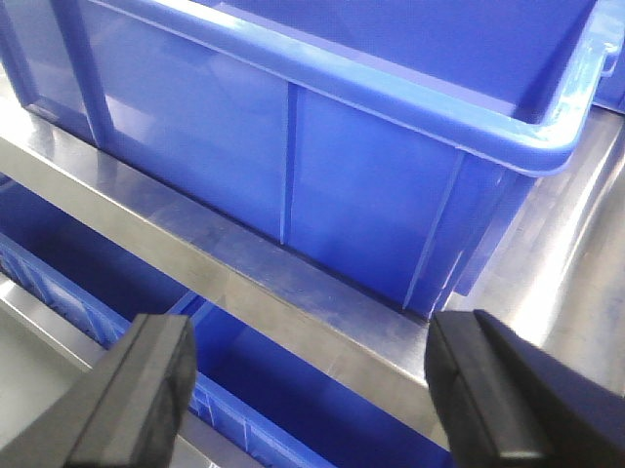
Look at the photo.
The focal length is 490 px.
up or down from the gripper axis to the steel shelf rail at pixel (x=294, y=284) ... Down.
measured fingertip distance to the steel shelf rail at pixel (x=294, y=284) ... 212 millimeters.
